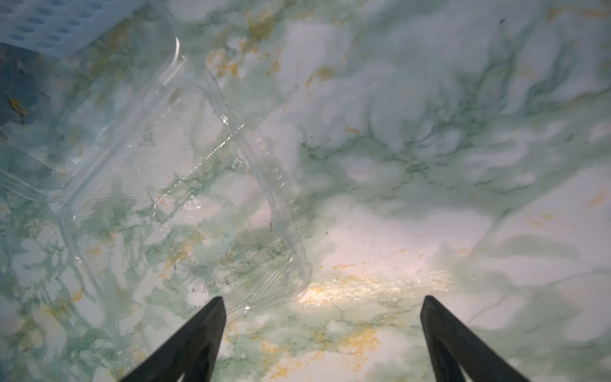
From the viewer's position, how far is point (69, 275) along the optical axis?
10.17 inches

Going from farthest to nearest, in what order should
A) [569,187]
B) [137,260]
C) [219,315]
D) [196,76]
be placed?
[137,260]
[196,76]
[569,187]
[219,315]

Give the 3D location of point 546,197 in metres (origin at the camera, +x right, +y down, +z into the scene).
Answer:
(0.135, 0.006, 0.125)

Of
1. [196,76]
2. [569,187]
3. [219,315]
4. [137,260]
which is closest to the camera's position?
[219,315]

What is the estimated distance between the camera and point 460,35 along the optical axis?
128mm

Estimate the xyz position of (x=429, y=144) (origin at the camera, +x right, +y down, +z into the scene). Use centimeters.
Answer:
(7.3, -2.6, 13.9)

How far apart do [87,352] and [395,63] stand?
44.9 cm

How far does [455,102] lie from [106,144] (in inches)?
12.37

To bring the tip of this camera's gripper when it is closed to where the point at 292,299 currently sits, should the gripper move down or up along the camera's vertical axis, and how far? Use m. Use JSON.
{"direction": "down", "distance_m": 0.037}

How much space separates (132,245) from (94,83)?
157mm

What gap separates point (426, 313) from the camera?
0.087 metres

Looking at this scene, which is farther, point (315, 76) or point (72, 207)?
point (72, 207)

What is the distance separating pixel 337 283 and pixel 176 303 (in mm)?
172

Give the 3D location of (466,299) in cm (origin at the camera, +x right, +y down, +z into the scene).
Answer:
(9.9, 7.0, 14.2)

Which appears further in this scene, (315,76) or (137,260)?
(137,260)

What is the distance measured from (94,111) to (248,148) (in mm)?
182

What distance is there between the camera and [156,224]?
0.211 m

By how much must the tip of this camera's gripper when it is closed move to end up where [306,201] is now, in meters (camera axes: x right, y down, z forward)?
(-0.009, -0.040, 0.070)

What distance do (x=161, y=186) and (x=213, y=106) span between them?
9.2cm

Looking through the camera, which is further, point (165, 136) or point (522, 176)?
point (165, 136)

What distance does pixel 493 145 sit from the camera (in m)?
0.129

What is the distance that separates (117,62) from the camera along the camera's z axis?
0.663ft

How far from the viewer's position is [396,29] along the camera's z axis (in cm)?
13.7

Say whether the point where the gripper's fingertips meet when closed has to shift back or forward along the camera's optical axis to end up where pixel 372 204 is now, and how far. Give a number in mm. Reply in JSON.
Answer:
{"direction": "forward", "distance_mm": 57}

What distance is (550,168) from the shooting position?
0.123 meters

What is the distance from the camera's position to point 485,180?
132mm

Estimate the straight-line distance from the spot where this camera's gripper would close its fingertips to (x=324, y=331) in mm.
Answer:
97
